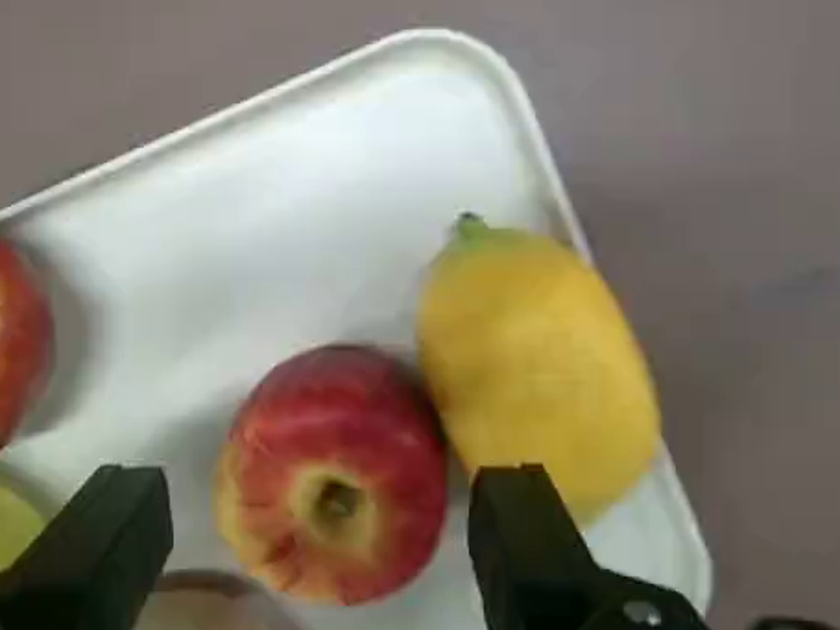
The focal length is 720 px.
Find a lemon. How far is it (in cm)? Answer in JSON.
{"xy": [532, 361], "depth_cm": 17.9}
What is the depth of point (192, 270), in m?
0.245
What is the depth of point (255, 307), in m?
0.245
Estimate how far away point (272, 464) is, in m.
0.189
